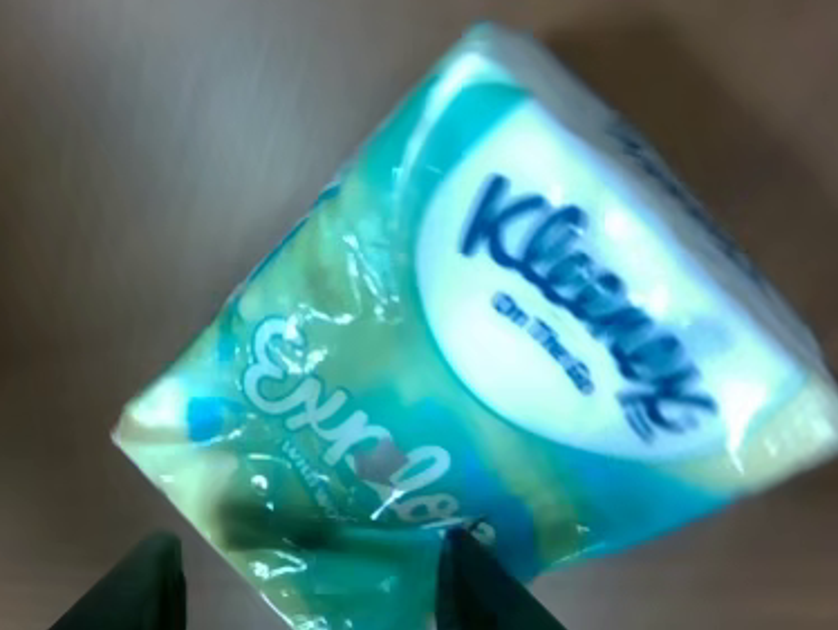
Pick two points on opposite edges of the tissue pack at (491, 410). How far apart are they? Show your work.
Physical size ≈ 4.9 cm
Endpoints: (307, 216), (621, 548)
Apparent size = √((621 − 307)² + (548 − 216)²) = 457 px
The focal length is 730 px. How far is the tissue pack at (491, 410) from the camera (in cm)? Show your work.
Distance = focal length × physical size ÷ apparent size = 730 × 4.9 ÷ 457 = 7.8 cm
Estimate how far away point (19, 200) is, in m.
0.135
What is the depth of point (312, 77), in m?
0.104
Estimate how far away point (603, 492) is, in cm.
7.5
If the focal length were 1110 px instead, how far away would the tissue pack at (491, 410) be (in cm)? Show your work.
Distance = focal length × physical size ÷ apparent size = 1110 × 4.9 ÷ 457 = 11.9 cm
